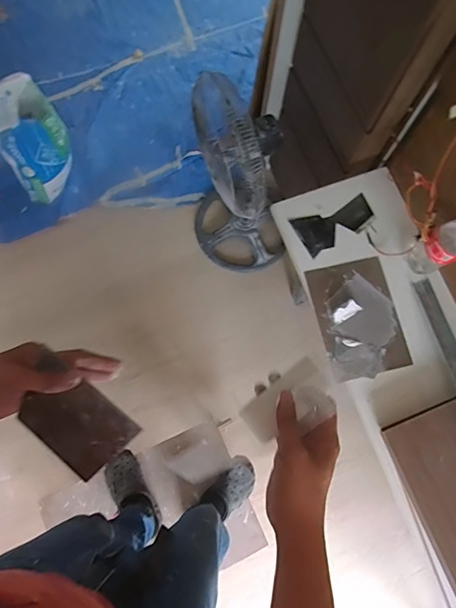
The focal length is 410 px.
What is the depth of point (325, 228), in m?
1.262
